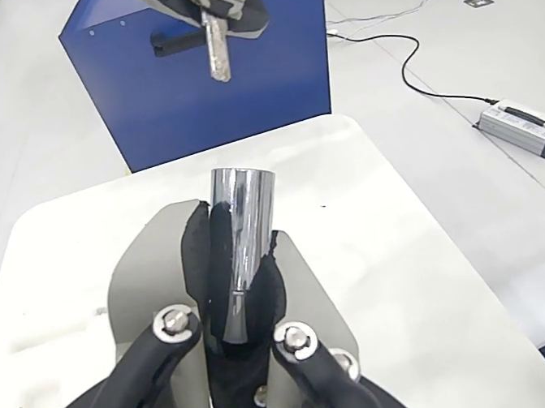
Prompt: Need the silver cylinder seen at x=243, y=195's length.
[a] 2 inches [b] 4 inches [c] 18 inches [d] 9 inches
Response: [a]

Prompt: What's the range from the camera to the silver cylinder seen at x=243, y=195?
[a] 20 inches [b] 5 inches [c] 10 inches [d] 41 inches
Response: [b]

